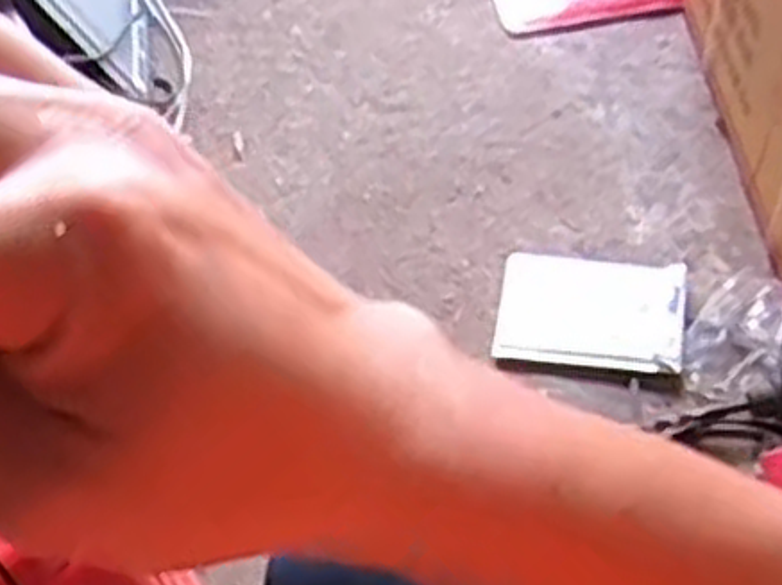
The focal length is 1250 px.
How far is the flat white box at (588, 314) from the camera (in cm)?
122.4
